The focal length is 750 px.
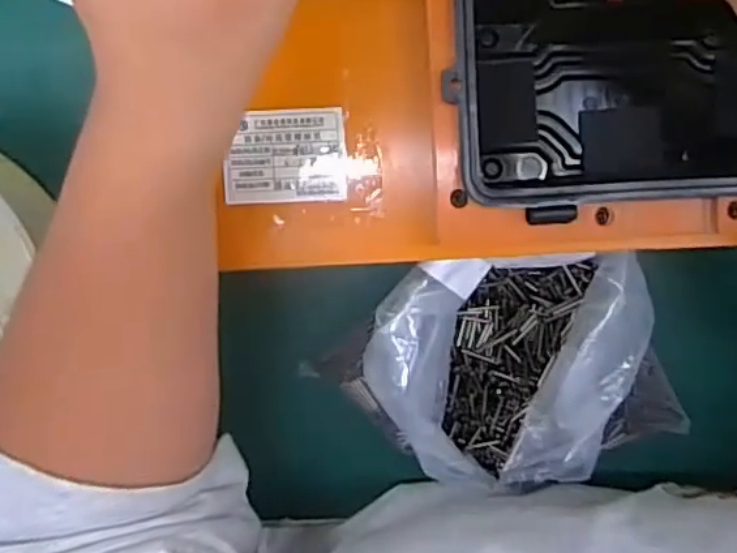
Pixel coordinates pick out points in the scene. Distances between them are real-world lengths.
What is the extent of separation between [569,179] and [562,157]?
0.46 inches

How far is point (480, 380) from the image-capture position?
39.0 cm

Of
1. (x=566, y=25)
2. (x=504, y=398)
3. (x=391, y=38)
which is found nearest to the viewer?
(x=391, y=38)

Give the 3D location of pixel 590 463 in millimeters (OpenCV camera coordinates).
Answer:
(113, 95, 373)

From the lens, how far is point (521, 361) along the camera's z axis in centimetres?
38.7

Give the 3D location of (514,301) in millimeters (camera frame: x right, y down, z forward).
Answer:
(77, 13, 388)

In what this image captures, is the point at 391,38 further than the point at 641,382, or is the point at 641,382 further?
the point at 641,382

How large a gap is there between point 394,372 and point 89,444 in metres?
0.137

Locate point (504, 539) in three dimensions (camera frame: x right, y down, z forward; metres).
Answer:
(0.058, 0.112, 0.318)

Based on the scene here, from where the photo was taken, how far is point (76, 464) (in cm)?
28.9

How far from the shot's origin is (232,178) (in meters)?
0.334

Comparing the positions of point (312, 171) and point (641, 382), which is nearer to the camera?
point (312, 171)

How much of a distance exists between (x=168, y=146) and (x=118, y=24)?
4.1 cm

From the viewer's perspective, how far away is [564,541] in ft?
1.023

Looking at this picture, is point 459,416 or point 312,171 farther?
point 459,416

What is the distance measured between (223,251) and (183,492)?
0.345 feet

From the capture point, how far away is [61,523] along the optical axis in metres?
0.292

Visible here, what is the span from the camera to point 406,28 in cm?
31.9

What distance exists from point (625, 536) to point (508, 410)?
0.096 metres

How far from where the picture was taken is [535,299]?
0.387 meters

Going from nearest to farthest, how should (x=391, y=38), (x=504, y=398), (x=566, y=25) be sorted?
(x=391, y=38) < (x=566, y=25) < (x=504, y=398)

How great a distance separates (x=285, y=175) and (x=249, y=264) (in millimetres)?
45

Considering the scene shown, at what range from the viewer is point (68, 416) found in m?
0.284
